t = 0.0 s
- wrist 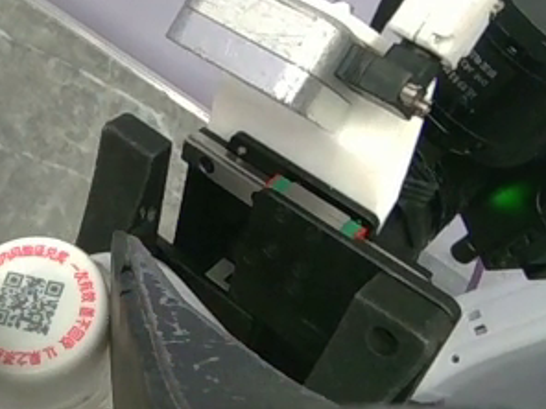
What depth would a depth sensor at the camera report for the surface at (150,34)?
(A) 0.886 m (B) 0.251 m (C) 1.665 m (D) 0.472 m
A
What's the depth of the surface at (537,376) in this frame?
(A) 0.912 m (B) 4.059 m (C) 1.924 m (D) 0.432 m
A
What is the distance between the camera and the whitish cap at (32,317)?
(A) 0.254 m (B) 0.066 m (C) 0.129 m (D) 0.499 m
C
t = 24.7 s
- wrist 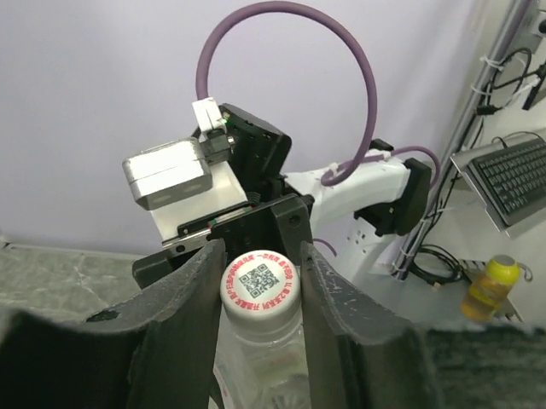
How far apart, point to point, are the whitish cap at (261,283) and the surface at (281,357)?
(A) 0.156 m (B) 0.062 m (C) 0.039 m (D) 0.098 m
C
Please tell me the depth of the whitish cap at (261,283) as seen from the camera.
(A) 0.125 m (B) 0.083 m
A
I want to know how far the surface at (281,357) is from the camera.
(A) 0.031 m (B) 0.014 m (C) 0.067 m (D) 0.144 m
D
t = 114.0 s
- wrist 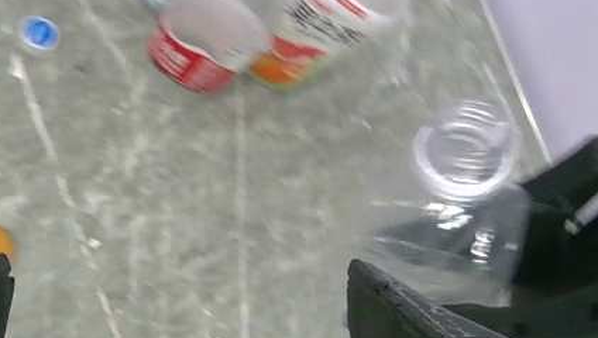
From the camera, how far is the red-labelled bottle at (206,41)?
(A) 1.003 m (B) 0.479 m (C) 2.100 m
B
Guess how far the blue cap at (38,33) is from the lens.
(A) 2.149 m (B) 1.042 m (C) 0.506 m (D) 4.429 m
C
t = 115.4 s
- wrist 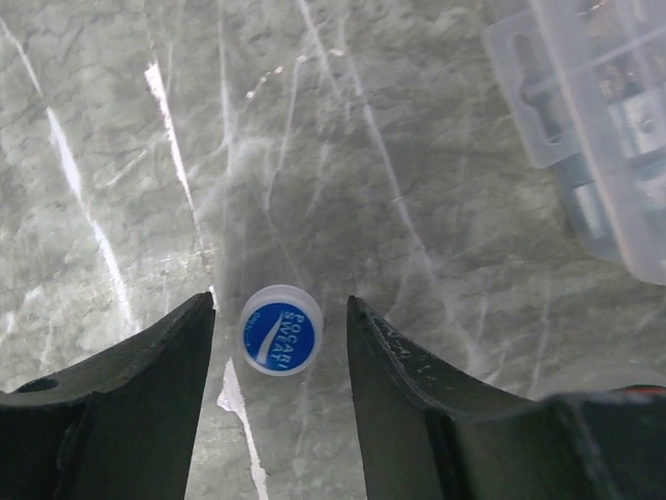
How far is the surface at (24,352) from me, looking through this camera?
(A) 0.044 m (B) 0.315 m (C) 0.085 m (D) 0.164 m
D
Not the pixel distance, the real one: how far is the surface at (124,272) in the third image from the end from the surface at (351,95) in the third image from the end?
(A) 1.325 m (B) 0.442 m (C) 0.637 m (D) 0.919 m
C
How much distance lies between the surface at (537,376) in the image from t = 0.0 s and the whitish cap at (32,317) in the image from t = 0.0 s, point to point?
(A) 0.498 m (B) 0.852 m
B
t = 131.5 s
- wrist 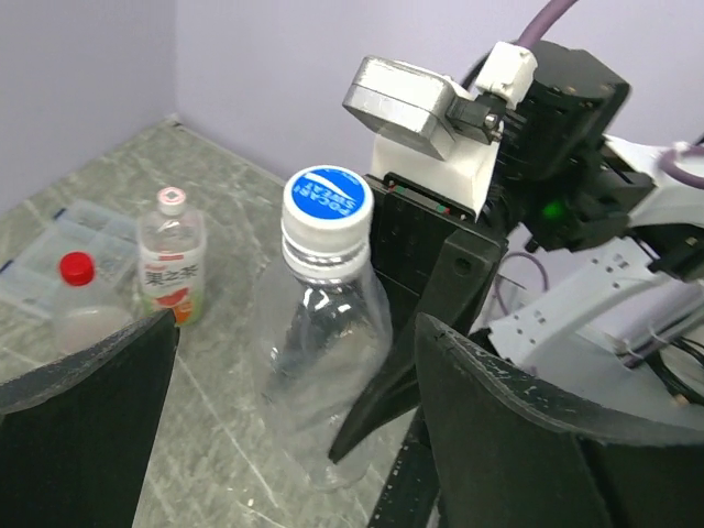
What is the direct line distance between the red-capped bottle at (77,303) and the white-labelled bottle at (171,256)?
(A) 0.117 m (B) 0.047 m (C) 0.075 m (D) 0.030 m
A
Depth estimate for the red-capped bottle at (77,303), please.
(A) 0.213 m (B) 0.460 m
B
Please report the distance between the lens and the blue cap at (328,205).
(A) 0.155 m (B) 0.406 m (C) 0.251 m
A
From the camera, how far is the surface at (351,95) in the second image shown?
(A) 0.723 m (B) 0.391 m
A
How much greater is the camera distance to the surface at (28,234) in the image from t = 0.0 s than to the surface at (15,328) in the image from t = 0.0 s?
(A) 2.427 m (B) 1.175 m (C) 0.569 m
C
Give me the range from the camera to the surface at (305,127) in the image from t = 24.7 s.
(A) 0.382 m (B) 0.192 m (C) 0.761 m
C
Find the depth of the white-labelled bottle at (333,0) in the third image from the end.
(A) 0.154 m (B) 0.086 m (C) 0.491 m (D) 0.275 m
C
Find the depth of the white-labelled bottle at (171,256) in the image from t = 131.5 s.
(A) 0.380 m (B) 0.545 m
B
